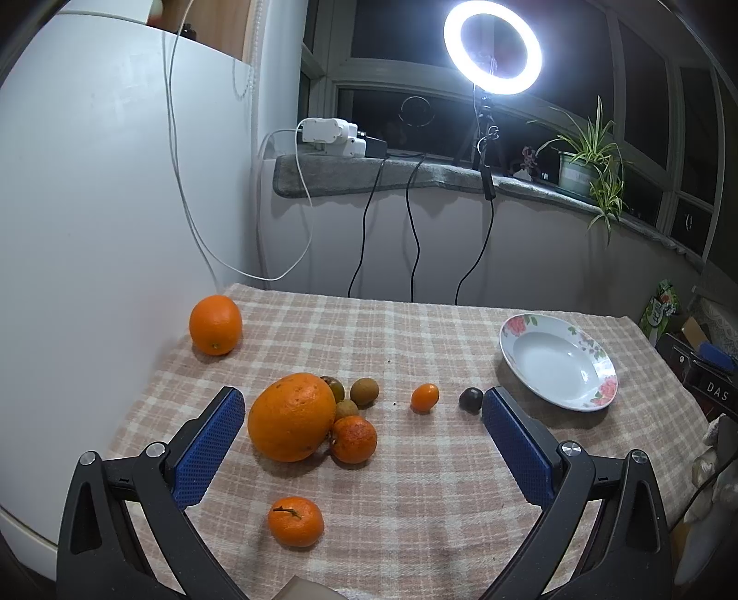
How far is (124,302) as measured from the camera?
0.693ft

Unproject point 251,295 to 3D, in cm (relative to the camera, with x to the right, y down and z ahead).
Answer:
(-17.0, -1.7, 40.6)

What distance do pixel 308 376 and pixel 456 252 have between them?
0.466 m

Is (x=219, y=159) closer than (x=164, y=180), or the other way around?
(x=164, y=180)

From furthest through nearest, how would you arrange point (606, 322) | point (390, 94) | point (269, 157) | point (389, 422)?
point (390, 94), point (269, 157), point (606, 322), point (389, 422)

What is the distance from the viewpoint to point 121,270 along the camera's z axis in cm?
20.2

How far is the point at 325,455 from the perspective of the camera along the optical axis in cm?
21.0

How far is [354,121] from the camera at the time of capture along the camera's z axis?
1.087m

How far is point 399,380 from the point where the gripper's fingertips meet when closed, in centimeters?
17.0

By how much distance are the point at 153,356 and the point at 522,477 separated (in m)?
0.354

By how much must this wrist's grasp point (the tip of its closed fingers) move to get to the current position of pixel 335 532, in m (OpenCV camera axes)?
(-0.019, 0.124, 0.022)

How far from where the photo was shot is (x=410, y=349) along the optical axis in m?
0.335

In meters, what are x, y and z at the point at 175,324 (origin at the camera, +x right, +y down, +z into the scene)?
(-0.244, 0.023, 0.309)

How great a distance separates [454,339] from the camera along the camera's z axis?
0.354m

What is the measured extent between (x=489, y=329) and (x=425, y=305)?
10.5 centimetres

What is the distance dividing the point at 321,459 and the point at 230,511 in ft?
0.289

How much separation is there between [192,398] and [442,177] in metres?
0.522

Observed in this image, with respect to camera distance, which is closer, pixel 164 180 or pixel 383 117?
pixel 164 180

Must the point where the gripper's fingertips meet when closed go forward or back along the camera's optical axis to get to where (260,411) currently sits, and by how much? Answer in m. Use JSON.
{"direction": "forward", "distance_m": 0.048}

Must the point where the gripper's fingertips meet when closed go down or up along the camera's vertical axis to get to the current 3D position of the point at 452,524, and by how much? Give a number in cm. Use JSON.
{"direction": "down", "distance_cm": 12.6}

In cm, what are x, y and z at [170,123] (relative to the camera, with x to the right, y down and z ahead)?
(-22.6, -21.5, 22.2)

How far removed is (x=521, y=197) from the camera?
49.1 cm

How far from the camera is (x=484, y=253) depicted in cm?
56.7

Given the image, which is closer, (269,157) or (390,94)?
(269,157)

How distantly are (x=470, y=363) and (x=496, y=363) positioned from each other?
0.120 feet

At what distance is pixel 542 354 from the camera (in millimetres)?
322

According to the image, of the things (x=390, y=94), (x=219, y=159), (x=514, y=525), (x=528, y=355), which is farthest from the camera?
(x=390, y=94)
